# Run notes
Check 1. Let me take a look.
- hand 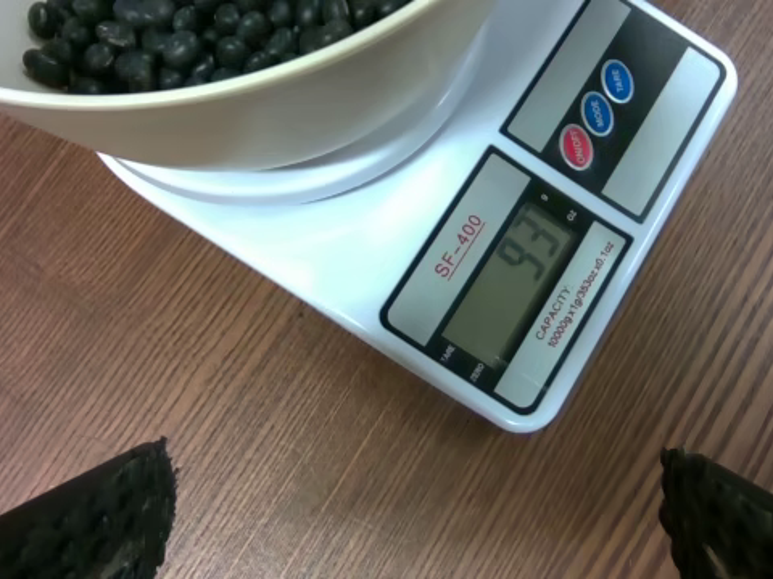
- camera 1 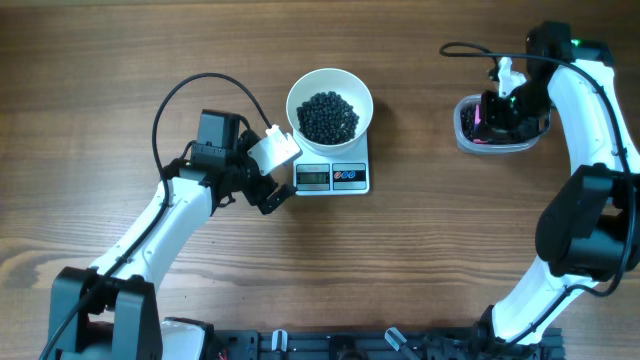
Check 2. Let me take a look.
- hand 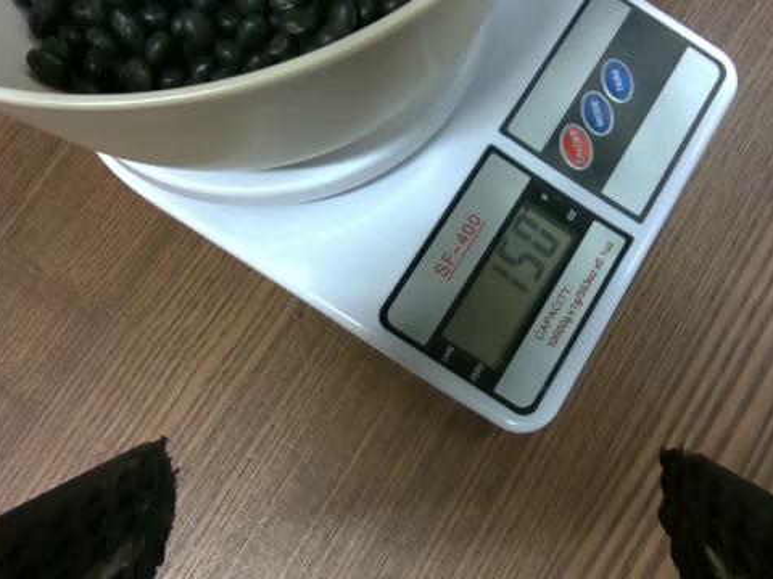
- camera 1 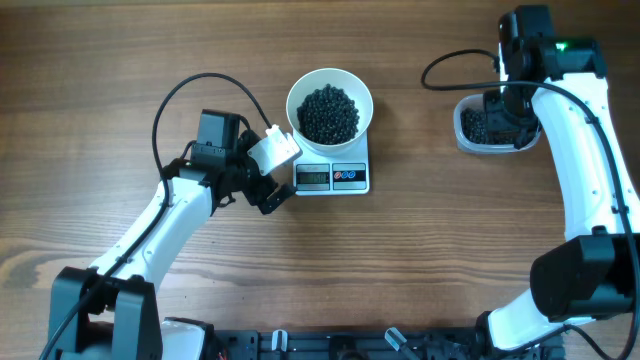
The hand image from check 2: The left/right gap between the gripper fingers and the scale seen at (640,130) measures seven centimetres to the right.
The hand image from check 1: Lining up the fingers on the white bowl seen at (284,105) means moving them three centimetres to the left and six centimetres up.
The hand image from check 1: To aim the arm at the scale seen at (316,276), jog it three centimetres to the left and one centimetre up.
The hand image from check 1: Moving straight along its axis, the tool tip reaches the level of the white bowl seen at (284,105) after three centimetres.
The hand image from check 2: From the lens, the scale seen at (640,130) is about seventeen centimetres away.
